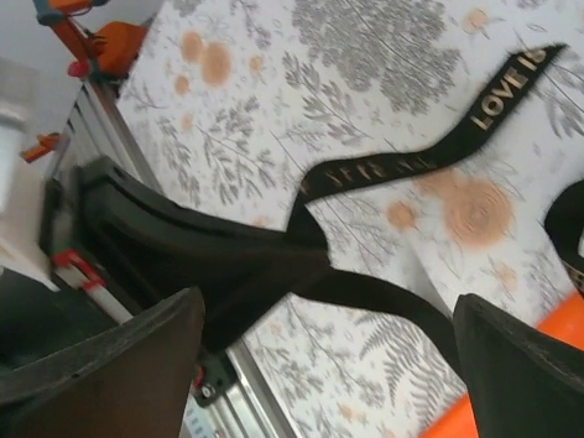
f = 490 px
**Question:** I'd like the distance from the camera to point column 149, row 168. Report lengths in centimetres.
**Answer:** 55.5

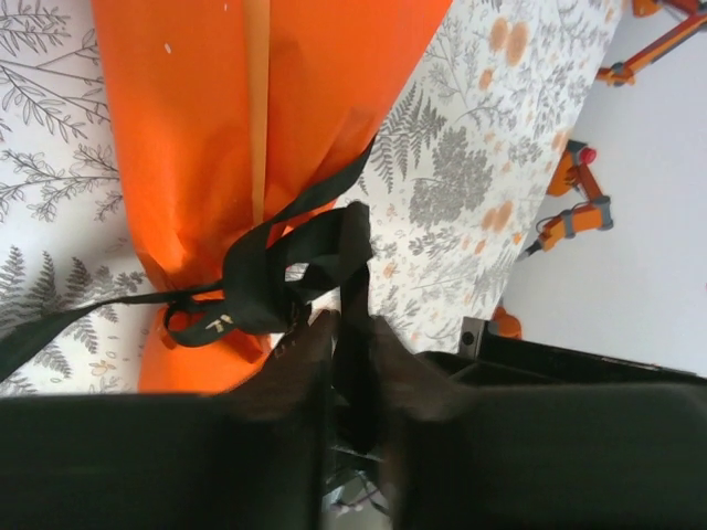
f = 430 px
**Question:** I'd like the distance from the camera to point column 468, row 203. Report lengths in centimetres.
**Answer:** 49.2

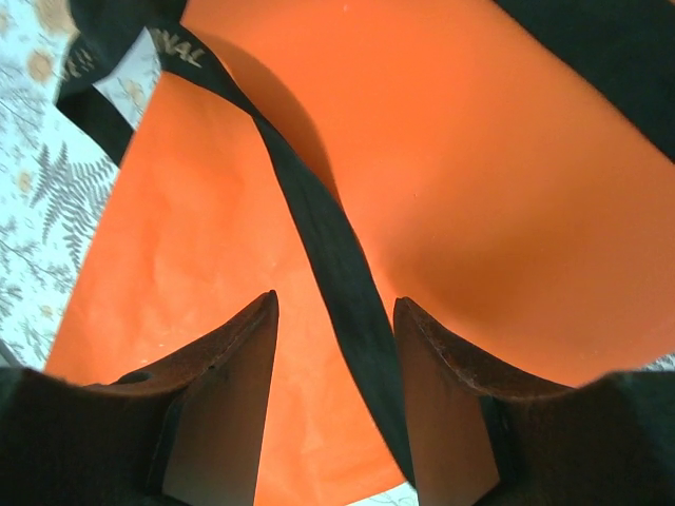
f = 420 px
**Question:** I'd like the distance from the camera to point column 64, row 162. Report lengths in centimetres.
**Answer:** 27.9

